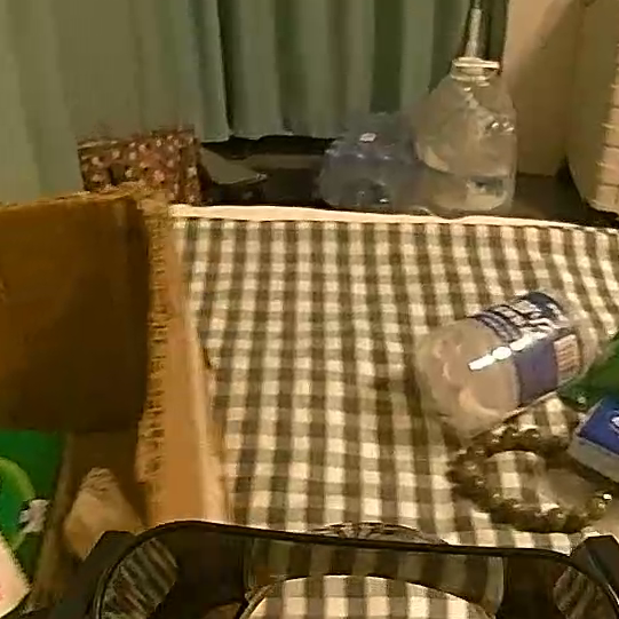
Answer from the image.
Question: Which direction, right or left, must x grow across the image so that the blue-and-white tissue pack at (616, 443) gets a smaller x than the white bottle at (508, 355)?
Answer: left

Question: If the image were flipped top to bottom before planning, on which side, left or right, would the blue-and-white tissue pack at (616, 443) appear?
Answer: right

